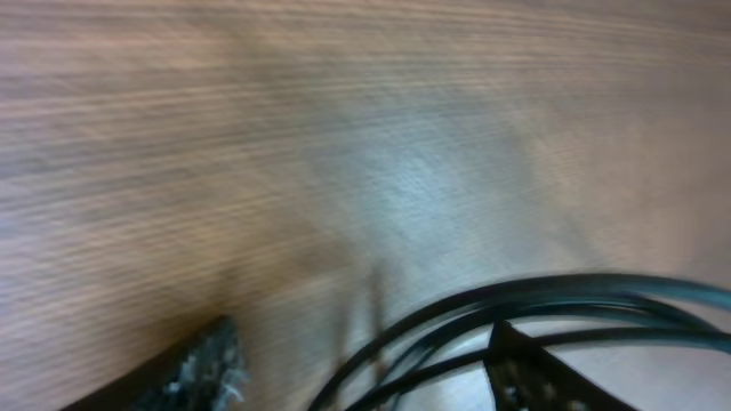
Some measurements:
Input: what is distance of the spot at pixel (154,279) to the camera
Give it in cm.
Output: about 9.0 centimeters
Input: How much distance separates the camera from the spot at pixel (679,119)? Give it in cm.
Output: about 22.1 centimeters
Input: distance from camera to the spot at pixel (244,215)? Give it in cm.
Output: about 9.9 centimeters
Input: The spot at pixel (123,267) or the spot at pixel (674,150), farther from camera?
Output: the spot at pixel (674,150)
